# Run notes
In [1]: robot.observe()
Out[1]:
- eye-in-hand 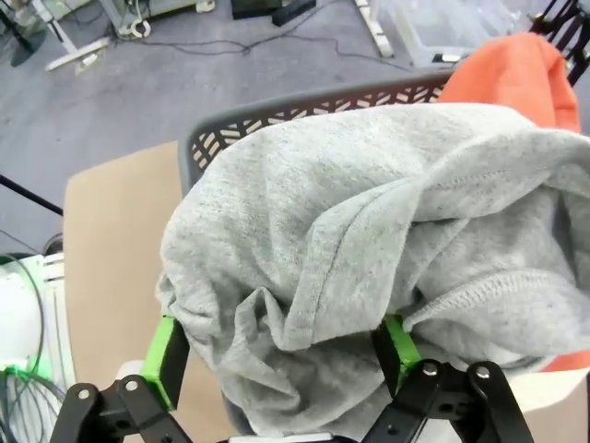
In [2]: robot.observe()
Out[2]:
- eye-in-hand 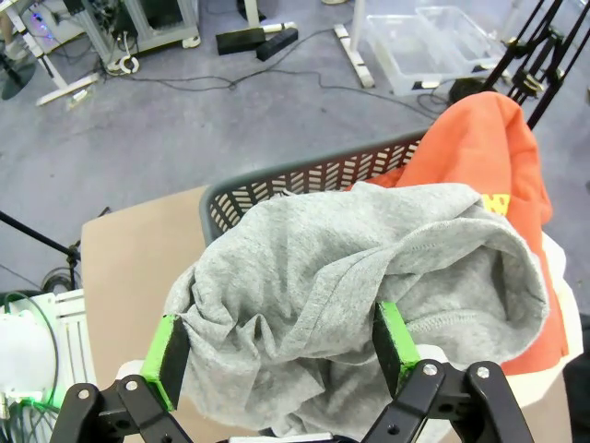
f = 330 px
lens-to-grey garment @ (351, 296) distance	13 cm
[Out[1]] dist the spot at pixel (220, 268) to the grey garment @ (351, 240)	5 cm
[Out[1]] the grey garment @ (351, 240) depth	9 cm
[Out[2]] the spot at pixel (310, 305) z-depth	14 cm
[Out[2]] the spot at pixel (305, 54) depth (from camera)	166 cm
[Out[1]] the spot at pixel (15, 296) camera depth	43 cm
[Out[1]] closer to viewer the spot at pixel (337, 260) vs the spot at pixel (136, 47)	the spot at pixel (337, 260)
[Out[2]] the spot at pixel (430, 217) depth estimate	15 cm
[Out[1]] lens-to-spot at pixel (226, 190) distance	12 cm
